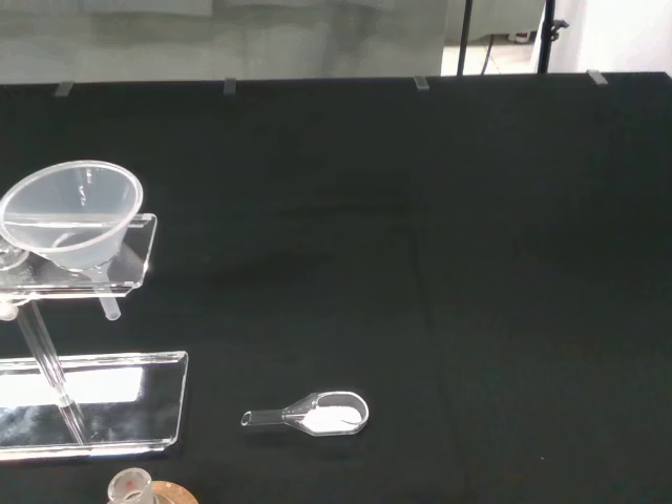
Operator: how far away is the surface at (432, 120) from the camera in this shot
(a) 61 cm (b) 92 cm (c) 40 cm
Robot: b
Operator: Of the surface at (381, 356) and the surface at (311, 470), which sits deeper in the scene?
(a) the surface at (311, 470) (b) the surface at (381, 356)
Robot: b
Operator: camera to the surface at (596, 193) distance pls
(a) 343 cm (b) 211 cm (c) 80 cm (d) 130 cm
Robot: c
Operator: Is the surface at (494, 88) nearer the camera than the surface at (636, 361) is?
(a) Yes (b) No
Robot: b
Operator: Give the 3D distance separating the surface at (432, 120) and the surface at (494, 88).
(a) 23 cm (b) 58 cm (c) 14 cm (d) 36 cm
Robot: c
